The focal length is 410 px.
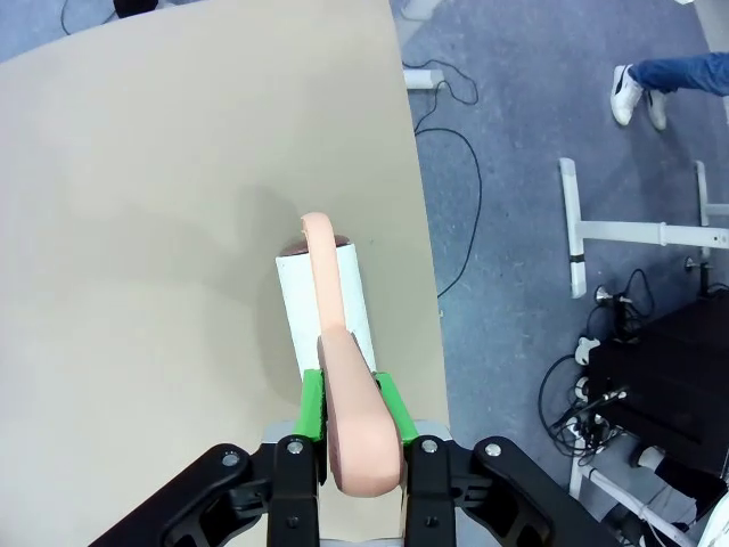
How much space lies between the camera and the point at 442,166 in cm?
118.4

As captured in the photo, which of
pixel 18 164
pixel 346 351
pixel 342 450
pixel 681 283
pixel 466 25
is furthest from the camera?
pixel 681 283

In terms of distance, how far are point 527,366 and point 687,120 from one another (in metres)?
1.50

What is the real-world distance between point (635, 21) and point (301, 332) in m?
2.12

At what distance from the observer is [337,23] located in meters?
0.24

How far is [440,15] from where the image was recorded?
1.13 m

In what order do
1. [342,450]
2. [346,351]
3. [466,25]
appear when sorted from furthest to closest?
[466,25] → [346,351] → [342,450]

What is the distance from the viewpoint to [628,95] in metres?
1.28

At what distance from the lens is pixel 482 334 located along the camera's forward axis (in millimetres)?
1283

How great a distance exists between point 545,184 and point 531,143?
14.6cm

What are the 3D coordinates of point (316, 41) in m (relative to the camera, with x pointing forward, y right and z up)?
(0.239, -0.033, 0.157)

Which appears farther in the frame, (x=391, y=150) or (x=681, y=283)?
(x=681, y=283)

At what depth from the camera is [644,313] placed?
4.875 ft

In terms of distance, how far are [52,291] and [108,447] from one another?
115mm

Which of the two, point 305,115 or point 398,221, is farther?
point 398,221

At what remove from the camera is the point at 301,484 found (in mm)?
88

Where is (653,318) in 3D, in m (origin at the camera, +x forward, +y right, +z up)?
(1.506, 1.262, -0.164)

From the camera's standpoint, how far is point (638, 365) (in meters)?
1.08

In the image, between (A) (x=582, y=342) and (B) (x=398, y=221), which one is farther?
(A) (x=582, y=342)

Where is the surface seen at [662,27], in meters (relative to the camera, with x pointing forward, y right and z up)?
(1.404, 1.500, 1.281)

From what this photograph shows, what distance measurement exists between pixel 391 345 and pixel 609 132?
60.86 inches

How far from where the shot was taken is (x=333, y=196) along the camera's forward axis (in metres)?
0.26

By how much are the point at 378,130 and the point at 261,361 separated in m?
0.17
